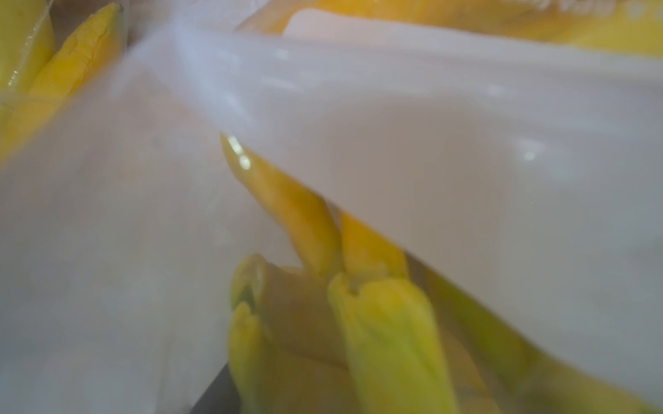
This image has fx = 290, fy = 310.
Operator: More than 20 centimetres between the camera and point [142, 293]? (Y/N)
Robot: N
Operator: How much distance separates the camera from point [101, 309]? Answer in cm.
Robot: 15.7 centimetres, roughly.
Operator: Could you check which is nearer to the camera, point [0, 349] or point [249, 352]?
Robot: point [249, 352]
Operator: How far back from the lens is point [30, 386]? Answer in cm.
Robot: The depth is 14.9 centimetres.
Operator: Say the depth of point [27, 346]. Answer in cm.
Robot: I'd say 15.4 centimetres.
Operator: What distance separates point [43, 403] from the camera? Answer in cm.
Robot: About 14.6 centimetres.
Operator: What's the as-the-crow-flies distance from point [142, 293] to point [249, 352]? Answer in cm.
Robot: 12.4 centimetres
